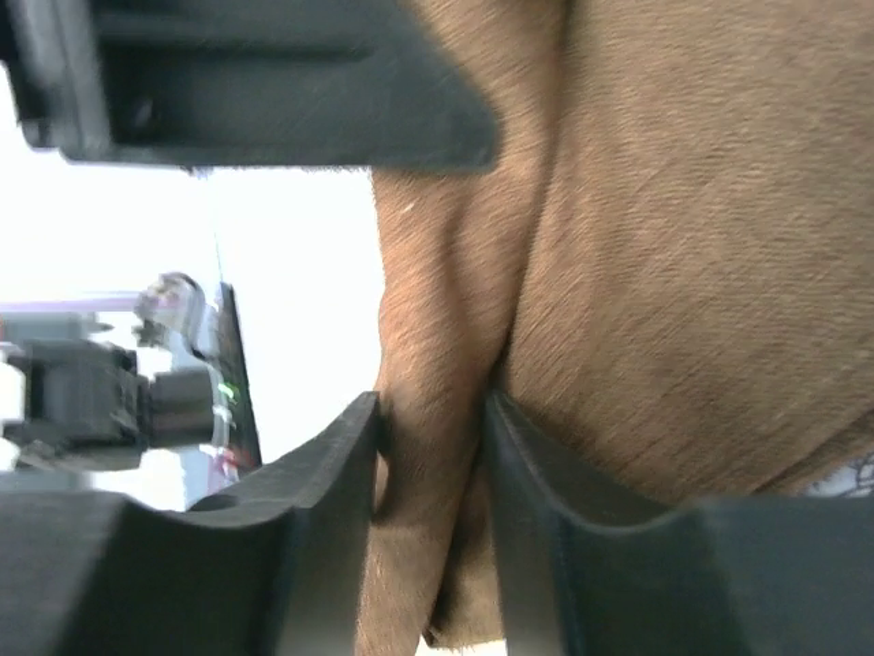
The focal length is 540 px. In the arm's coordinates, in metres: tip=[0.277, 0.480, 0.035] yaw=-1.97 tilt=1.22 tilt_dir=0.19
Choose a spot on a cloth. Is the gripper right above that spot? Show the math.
Cloth: pixel (657, 269)
Where the gripper would land: (463, 401)
Gap right in the image ~ 0.061 m
Gap up in the image ~ 0.031 m
Image right, in the arm's axes = (cos(yaw), sin(yaw)) = (cos(-1.97), sin(-1.97)) = (-0.389, -0.921)
Image up, in the arm's axes = (-sin(yaw), cos(yaw)) = (0.921, -0.389)
Move = gap right * image right + gap up * image up = 0.061 * (-0.389, -0.921) + 0.031 * (0.921, -0.389) = (0.005, -0.068) m
New position = tip + move = (0.277, 0.480) + (0.005, -0.068) = (0.282, 0.412) m
Distance to move = sqrt(0.005**2 + (-0.068)**2) = 0.068 m
Lined up (within 0.02 m)? 0.068 >= 0.02, so no
